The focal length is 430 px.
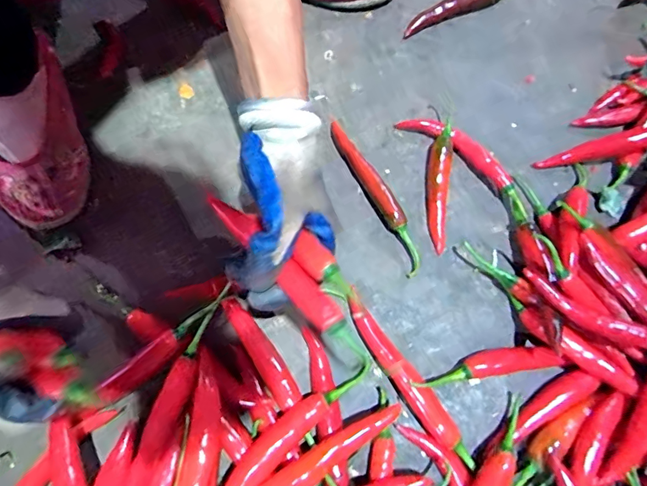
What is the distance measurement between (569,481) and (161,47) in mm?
550

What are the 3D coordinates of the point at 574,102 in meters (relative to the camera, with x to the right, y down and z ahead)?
(0.260, -0.145, 0.436)

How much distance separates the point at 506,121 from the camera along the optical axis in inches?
17.03

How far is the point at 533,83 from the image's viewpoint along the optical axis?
0.443m

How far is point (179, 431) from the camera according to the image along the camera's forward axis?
333 millimetres

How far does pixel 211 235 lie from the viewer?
15.86 inches

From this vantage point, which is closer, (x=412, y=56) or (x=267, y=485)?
(x=267, y=485)

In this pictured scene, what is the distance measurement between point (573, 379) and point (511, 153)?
214mm

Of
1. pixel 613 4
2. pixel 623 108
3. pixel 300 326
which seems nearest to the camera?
pixel 300 326

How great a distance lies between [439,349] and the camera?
375mm

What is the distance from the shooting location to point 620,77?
1.431 feet

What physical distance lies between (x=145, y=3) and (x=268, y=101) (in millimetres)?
290

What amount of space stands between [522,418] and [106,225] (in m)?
0.399

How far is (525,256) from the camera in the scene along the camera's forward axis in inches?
14.71

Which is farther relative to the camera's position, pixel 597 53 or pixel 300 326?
pixel 597 53

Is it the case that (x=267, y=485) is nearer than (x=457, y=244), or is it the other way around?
(x=267, y=485)

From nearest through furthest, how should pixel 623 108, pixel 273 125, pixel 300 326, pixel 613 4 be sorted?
pixel 273 125, pixel 300 326, pixel 623 108, pixel 613 4

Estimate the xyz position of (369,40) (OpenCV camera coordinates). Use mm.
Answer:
(51, -221, 462)

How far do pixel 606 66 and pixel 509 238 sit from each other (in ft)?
0.773

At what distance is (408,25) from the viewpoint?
1.529 feet

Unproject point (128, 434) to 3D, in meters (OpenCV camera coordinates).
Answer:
(-0.141, 0.138, 0.321)

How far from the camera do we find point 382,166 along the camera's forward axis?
42.3 centimetres

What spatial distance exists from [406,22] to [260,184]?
11.94 inches
